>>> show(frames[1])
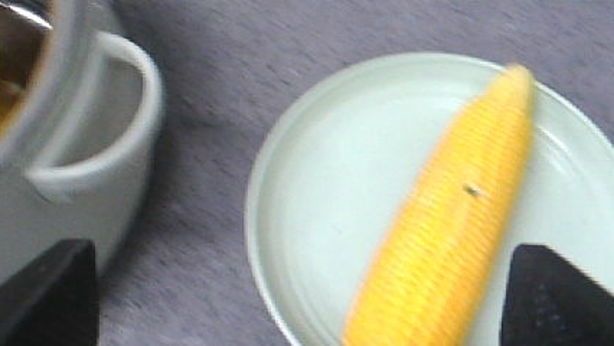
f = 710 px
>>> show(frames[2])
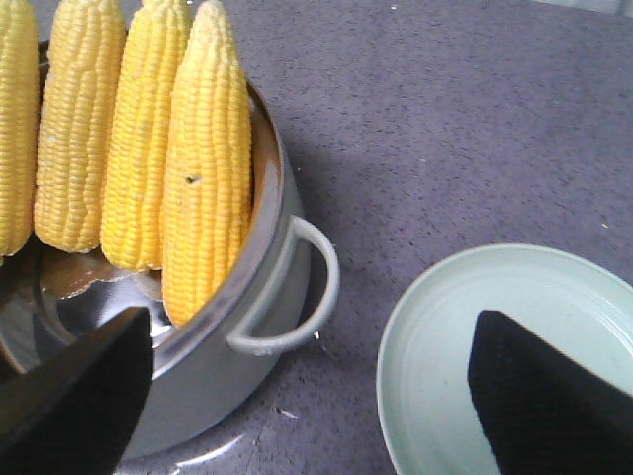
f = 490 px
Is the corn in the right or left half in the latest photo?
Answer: Left.
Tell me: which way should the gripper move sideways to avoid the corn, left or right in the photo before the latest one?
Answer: Left.
